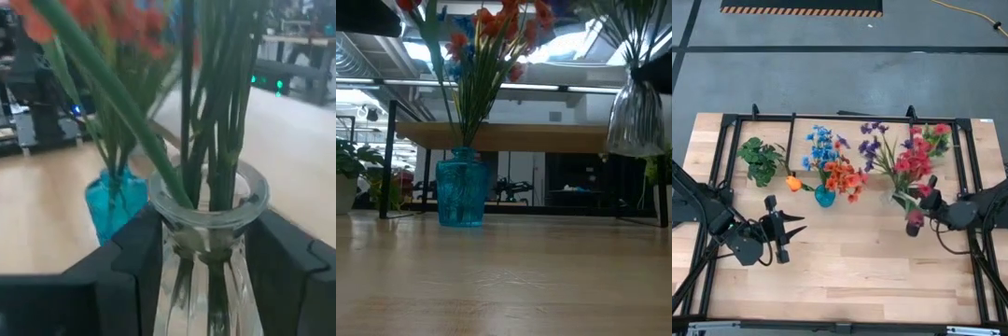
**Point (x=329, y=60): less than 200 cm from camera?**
Nope.

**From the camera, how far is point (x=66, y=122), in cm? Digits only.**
65.6

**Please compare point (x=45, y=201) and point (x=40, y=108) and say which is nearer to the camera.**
point (x=45, y=201)

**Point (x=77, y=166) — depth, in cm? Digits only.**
55.4

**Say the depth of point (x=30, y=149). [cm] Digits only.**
59.8

